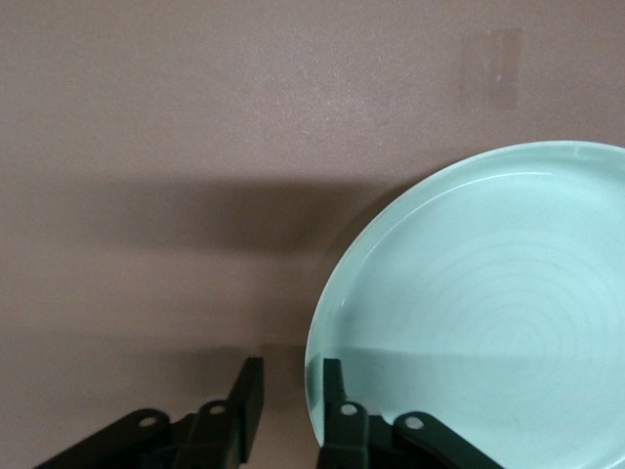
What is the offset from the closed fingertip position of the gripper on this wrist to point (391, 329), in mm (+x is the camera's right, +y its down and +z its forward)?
(43, -22, 1)

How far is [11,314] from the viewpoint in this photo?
0.543 feet

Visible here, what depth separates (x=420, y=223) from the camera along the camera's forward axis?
15.4cm

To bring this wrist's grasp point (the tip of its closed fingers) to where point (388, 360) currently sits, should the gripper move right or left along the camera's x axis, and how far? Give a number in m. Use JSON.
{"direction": "right", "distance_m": 0.043}

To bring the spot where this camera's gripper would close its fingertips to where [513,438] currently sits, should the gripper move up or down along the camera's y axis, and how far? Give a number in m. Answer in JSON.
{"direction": "down", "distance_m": 0.032}

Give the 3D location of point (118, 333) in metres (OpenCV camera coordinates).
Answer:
(-0.088, 0.042, 0.168)

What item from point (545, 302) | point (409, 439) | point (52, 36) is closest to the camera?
point (409, 439)

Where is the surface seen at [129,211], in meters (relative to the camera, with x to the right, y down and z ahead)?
(-0.077, -0.011, 0.157)

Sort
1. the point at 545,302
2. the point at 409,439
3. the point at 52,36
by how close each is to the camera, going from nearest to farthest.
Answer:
1. the point at 409,439
2. the point at 52,36
3. the point at 545,302

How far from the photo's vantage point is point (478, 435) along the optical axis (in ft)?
0.580

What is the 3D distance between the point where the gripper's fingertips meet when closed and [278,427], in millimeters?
31

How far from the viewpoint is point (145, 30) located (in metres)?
0.143

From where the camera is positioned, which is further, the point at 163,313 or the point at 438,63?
the point at 163,313

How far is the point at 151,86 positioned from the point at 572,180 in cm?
17.1

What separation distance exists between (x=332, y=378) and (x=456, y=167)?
9.2 centimetres

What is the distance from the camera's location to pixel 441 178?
0.143 meters

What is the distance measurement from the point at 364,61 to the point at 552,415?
0.179 metres

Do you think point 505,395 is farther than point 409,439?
Yes

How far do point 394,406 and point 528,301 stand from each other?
7.6 centimetres

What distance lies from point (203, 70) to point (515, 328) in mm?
169

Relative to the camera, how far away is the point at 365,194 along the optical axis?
156mm

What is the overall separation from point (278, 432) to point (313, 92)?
0.153 meters

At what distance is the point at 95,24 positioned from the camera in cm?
14.2

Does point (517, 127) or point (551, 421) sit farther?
point (551, 421)

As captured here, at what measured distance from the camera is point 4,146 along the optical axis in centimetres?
15.1

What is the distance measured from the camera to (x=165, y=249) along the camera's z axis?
0.160m

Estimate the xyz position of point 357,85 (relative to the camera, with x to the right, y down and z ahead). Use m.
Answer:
(0.016, -0.060, 0.147)
